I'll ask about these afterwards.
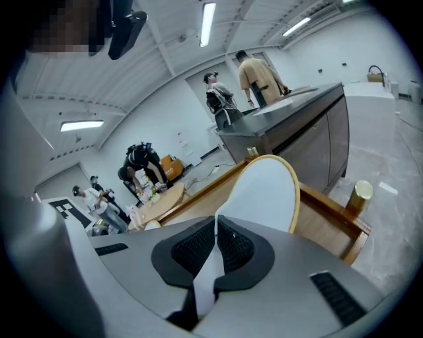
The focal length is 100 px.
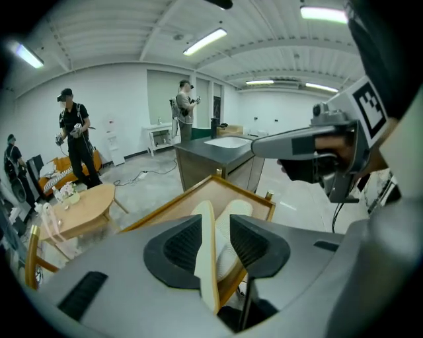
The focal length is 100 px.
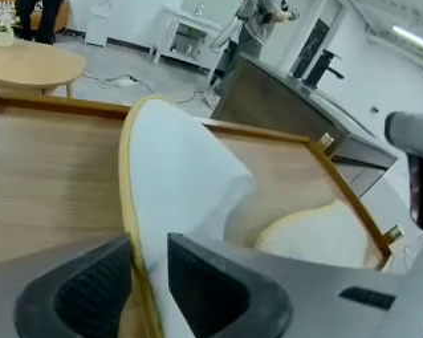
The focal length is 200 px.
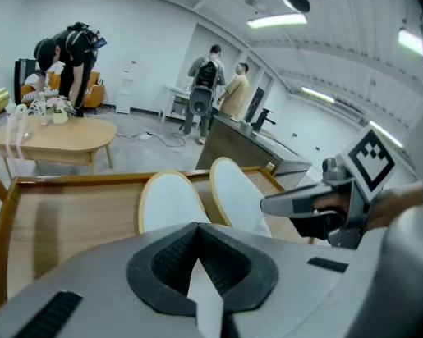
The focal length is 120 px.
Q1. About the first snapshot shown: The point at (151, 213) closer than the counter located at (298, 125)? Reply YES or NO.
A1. NO

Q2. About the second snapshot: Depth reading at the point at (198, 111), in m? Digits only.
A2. 3.59

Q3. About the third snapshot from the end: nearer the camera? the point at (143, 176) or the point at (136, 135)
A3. point at (143, 176)

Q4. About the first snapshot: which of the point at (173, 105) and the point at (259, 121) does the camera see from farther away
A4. point at (173, 105)

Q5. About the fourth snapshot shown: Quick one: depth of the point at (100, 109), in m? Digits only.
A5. 1.82

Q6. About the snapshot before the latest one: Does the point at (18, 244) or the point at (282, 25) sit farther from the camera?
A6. point at (282, 25)

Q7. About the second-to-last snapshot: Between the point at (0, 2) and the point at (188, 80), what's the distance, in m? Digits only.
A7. 2.76

